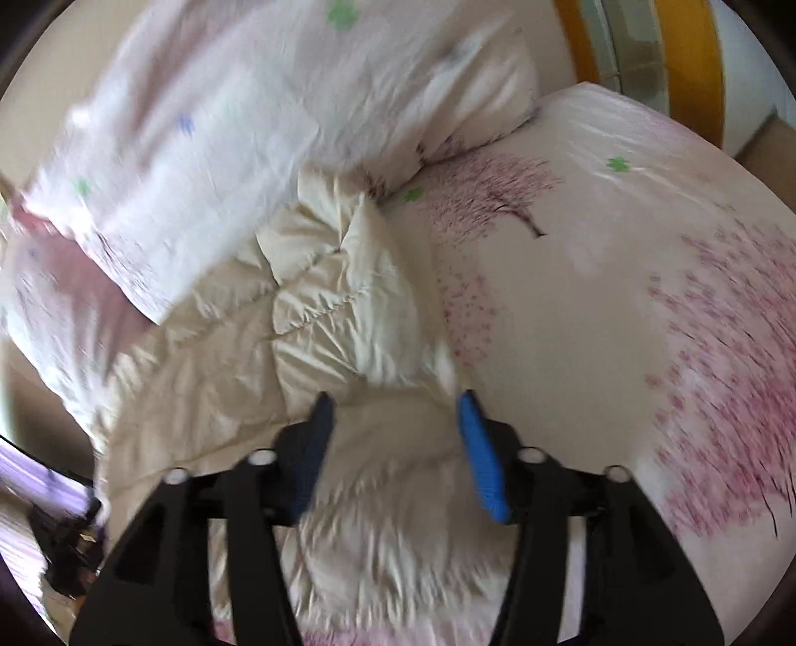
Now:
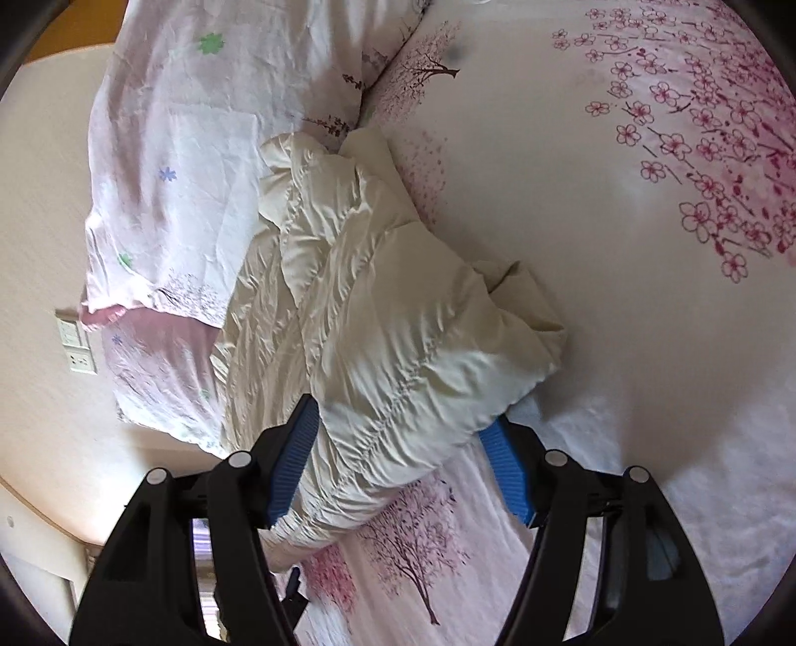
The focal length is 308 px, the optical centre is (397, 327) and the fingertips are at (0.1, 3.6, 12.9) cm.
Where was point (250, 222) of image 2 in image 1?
[233, 238]
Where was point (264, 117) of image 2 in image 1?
[325, 138]
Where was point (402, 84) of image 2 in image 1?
[470, 194]
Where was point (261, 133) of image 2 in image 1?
[309, 151]
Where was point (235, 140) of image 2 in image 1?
[278, 141]
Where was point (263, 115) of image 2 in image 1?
[325, 135]
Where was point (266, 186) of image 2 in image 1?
[289, 224]
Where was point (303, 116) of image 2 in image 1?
[358, 161]
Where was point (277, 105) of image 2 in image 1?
[344, 134]
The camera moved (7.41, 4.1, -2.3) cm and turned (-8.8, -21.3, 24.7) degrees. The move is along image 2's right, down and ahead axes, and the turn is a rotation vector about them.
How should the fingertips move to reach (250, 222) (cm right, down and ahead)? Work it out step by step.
Match in image 1: (233, 238)
Lens distortion: large, but it mostly cancels out here
With the camera's turn undone = (233, 238) rotated by (8.8, 21.3, -24.7) degrees = (326, 249)
Shift in x = 326 − 250 = 76 px
Pixels from centre = 326 − 397 = -71 px
Depth = (focal length × move right − pixels from centre × move ahead) ÷ shift = (308 × 7.41 − (-71) × (-2.3)) ÷ 76 = (2282.28 − 163.3) ÷ 76 = 2118.98 ÷ 76 = 27.9 cm
Right of the camera ≈ -15.1 cm
Down from the camera ≈ -10.8 cm
Offset = (right, down, depth) − fingertips = (-15.1, -10.8, 27.9) − (0.1, 3.6, 12.9) = (-15.2, -14.4, 15.0) cm
Would closing now pinch that exact spot? no
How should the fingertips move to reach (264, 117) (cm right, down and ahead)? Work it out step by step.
Match in image 1: (325, 138)
Lens distortion: too large to triangulate
Depth by eye ≈ 20.8 cm
Right of the camera ≈ -11.8 cm
Down from the camera ≈ -18.7 cm
Offset = (right, down, depth) − fingertips = (-11.8, -18.7, 20.8) − (0.1, 3.6, 12.9) = (-11.9, -22.3, 7.9) cm
Would closing now pinch that exact spot? no
